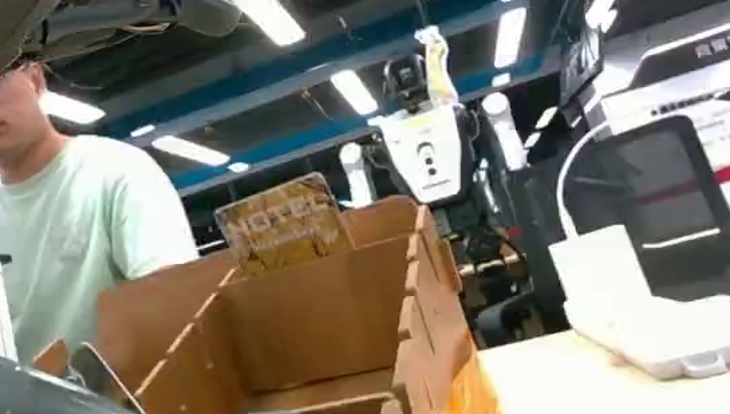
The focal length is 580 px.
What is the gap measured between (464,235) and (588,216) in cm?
63.5

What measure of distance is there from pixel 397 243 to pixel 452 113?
1895mm

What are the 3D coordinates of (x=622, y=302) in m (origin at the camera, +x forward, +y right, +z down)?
(0.435, 0.181, 0.067)

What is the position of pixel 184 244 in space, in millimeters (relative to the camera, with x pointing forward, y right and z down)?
(936, -300, 62)

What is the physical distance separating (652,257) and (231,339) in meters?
1.239

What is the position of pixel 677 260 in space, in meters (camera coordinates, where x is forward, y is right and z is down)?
(1.276, 0.642, 0.110)

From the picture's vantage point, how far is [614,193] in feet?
4.465

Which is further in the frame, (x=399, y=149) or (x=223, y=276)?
(x=399, y=149)

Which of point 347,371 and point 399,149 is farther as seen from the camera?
point 399,149

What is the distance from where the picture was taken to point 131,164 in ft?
3.199

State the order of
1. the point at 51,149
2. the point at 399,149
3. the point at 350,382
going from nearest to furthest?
the point at 350,382 → the point at 51,149 → the point at 399,149

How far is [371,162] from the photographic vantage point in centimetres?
222.0

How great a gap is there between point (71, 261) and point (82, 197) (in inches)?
4.46

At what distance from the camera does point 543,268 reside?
1370mm

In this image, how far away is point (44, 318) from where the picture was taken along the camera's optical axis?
0.951 meters

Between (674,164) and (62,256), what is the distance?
4.129 feet

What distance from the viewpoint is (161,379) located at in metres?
0.207

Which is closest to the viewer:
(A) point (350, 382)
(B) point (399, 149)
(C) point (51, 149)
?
(A) point (350, 382)

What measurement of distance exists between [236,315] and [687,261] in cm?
124.0

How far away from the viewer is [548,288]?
136.0 cm

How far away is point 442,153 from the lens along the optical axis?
2058mm

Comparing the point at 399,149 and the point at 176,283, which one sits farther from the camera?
the point at 399,149

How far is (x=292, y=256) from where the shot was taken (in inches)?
9.96
